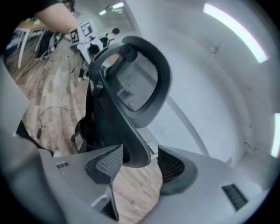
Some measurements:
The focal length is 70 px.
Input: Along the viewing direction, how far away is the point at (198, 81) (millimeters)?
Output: Roughly 1287 millimeters
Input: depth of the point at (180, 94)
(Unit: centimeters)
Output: Roughly 146.6 centimeters
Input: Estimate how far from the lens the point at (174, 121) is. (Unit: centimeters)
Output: Roughly 161.9 centimeters
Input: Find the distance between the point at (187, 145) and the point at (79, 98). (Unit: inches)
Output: Roughly 114.1 inches
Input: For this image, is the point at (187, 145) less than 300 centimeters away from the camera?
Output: Yes
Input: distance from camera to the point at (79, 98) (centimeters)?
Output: Roughly 109.0 centimeters
